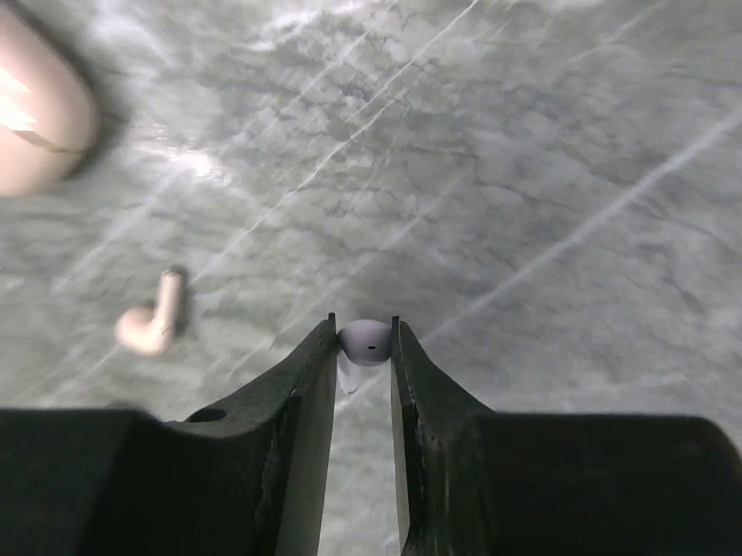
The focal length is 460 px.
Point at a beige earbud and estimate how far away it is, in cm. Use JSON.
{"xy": [145, 329], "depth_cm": 15.4}
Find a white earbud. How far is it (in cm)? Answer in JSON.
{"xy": [364, 341], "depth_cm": 14.5}
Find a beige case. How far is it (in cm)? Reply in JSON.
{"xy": [48, 104], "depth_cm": 11.6}
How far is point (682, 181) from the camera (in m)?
0.150
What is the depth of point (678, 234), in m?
0.158
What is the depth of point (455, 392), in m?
0.088
